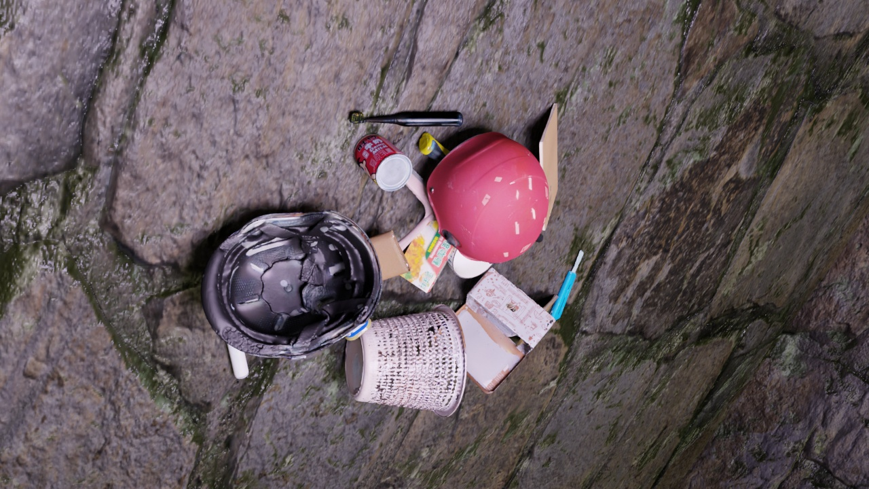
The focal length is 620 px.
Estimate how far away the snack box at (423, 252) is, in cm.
120.0
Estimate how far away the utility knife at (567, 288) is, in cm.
155.1
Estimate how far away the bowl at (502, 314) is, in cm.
142.0
